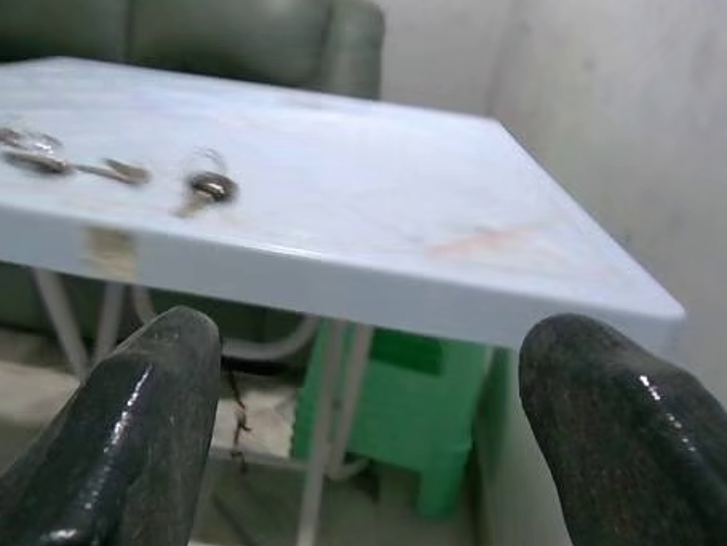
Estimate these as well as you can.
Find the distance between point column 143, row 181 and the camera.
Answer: 488 millimetres
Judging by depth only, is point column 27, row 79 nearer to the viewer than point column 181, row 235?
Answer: no
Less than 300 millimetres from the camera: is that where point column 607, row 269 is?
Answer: no
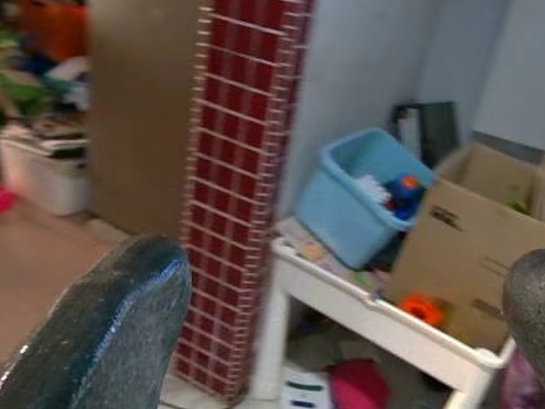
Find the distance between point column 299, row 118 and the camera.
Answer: 1003 millimetres
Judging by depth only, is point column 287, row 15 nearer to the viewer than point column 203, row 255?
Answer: yes
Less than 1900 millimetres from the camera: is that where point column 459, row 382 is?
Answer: yes
